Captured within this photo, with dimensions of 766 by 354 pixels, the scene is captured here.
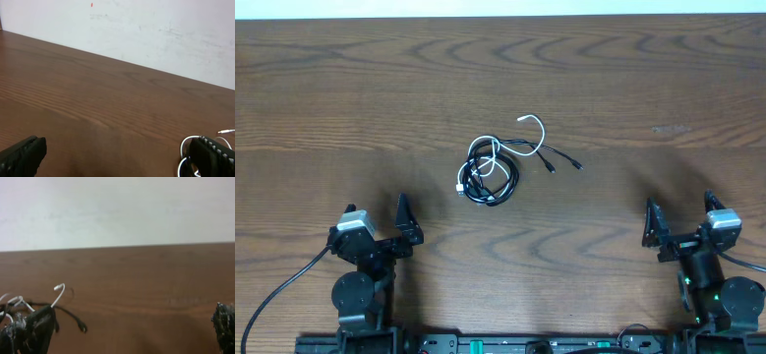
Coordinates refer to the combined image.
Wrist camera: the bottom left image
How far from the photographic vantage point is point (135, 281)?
0.419m

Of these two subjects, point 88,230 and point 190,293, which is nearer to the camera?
point 190,293

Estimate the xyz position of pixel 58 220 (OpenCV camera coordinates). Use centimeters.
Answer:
(-23.0, -17.4, 64.2)

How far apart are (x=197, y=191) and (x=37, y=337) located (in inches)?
21.93

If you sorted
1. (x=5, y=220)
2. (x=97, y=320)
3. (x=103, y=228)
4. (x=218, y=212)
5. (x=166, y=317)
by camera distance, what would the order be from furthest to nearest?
(x=5, y=220) > (x=103, y=228) > (x=218, y=212) > (x=97, y=320) > (x=166, y=317)

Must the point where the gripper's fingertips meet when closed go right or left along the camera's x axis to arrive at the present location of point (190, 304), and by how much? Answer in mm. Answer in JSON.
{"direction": "right", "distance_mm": 146}

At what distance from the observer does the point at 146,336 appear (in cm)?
27.8

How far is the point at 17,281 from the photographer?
1.734 ft

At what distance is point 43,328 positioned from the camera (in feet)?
0.285

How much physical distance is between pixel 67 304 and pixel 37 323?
0.326 metres

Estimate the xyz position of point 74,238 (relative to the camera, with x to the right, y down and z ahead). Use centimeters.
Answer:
(-17.3, -10.9, 66.5)

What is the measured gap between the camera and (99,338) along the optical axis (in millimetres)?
296

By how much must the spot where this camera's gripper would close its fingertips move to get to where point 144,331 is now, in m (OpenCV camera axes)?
(0.042, 0.086, 0.193)

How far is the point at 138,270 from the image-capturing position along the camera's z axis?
0.465 metres

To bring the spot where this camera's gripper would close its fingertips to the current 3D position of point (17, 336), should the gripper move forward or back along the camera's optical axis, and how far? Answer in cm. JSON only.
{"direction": "back", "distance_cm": 2.5}

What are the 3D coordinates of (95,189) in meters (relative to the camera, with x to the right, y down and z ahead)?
(-0.075, -0.259, 0.550)

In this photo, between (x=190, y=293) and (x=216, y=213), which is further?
(x=216, y=213)

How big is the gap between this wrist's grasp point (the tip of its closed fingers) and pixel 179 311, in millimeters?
254

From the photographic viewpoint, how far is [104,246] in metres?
0.650

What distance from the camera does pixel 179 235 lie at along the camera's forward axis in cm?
55.4

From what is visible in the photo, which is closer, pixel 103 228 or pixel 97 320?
pixel 97 320

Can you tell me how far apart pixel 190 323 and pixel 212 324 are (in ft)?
0.124

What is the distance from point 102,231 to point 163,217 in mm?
237

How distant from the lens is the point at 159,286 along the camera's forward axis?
1.274 feet

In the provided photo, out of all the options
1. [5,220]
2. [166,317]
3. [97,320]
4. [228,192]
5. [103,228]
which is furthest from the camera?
[5,220]

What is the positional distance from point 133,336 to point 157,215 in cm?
40.9

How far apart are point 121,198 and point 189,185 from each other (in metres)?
0.222
